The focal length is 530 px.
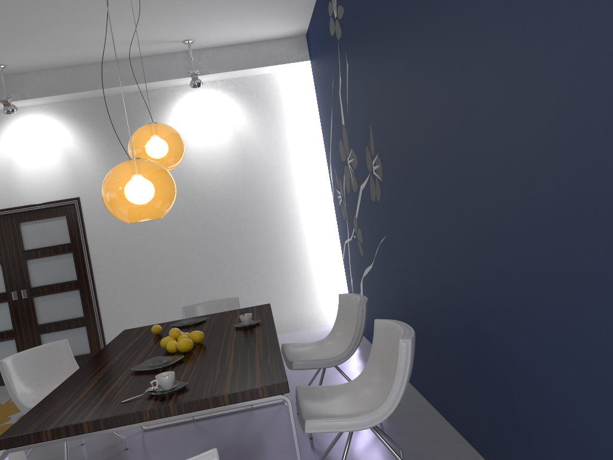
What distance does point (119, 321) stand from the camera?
6401 mm

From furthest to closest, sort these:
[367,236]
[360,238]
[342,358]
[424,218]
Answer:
[360,238]
[367,236]
[342,358]
[424,218]

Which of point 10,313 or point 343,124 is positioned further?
point 10,313

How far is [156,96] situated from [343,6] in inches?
120

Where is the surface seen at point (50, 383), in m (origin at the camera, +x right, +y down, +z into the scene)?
(-1.81, 1.08, 3.75)

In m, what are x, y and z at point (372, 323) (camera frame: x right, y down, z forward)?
(0.65, 0.92, 5.23)

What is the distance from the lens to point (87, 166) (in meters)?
6.33

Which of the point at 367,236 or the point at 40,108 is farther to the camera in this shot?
the point at 40,108

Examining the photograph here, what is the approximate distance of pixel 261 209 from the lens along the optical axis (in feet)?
21.5

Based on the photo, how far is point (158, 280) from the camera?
6438mm

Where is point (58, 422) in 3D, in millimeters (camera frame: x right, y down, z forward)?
(-972, 755, 2084)

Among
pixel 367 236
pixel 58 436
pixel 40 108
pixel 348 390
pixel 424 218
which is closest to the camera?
pixel 58 436

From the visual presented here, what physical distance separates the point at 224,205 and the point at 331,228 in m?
1.36

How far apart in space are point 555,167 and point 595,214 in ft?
0.75

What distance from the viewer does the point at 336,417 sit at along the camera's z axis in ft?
8.04

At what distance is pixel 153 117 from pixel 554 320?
554 centimetres

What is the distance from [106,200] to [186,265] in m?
4.03

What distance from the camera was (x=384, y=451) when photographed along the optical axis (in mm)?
3072

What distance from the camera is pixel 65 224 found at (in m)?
6.35

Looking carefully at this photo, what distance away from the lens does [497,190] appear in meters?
2.15

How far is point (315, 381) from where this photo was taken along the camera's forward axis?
4542mm

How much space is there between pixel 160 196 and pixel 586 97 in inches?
71.6

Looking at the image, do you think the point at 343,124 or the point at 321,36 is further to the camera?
the point at 321,36
